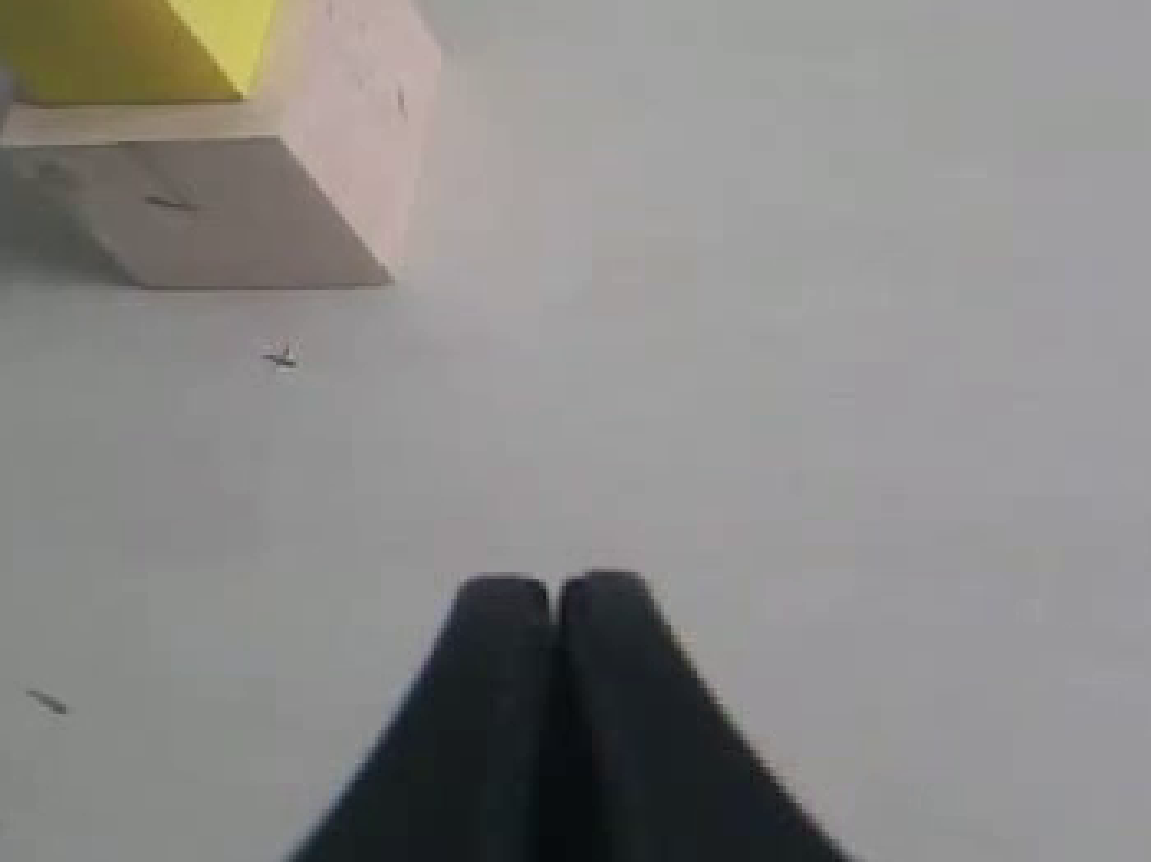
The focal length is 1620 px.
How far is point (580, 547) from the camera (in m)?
0.396
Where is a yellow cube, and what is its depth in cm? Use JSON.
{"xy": [149, 14], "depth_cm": 36.5}
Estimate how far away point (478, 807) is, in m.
0.085
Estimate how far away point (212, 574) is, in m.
0.424
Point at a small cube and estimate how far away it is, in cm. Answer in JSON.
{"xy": [281, 185], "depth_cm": 40.7}
